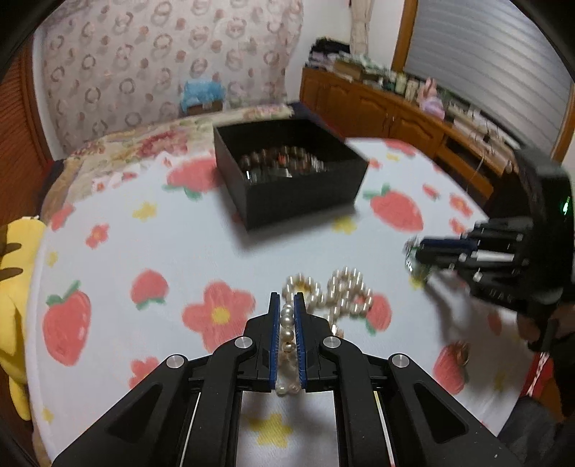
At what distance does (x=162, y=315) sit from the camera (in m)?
0.14

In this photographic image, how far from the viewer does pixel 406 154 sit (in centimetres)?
36.3

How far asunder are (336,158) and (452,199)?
0.757 ft

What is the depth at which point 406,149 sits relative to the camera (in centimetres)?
37.9

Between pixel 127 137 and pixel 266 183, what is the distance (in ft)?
4.05

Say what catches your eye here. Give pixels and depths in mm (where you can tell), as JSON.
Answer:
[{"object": "open black box", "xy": [306, 201], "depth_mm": 202}, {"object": "white pearl necklace", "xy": [345, 291]}, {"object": "wooden sideboard", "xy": [395, 115], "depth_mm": 1134}, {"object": "yellow plush toy", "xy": [14, 287]}]

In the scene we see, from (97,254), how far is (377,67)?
6.184 ft

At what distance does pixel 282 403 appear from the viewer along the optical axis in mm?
116

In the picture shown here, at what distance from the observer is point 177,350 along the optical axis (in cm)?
12.8

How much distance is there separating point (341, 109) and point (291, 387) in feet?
6.25

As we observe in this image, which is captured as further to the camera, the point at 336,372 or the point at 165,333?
the point at 165,333

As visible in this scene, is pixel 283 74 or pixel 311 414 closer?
pixel 311 414

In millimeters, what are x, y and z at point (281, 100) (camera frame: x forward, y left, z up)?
(1823, 55, 1404)

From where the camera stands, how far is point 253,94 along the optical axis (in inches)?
66.30

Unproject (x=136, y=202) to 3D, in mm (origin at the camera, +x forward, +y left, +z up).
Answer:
(210, 176, 49)

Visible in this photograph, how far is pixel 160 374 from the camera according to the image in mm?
55

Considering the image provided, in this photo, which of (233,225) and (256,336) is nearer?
(256,336)

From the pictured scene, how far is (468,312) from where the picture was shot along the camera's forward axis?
6.58 inches
